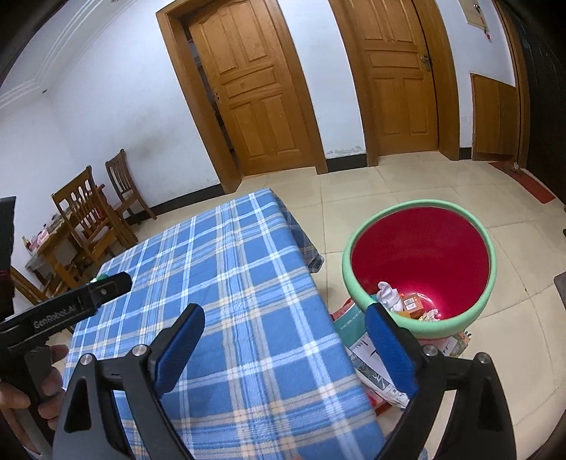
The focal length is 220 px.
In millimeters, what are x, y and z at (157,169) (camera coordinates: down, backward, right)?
(-775, -1845, -1280)

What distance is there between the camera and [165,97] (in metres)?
1.355

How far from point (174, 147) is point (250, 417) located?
211.7 centimetres

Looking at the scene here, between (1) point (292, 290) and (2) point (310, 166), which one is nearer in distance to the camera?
(1) point (292, 290)

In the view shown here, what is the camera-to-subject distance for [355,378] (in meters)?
0.156

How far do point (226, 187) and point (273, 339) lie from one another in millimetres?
1945

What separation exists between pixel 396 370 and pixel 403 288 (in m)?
0.450

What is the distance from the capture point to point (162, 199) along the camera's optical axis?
6.860 feet

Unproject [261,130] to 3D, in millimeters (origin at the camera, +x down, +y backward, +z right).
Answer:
(-1081, -1819, -207)

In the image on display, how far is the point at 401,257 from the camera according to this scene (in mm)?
403

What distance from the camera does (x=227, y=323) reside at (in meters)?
0.244

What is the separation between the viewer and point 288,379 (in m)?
0.175

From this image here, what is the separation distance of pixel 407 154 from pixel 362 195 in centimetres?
91.5

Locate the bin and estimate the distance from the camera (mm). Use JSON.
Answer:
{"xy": [421, 262], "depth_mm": 394}

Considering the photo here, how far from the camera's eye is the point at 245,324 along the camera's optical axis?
0.236 meters

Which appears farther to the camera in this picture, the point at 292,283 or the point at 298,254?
the point at 298,254

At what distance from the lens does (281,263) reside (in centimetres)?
29.5
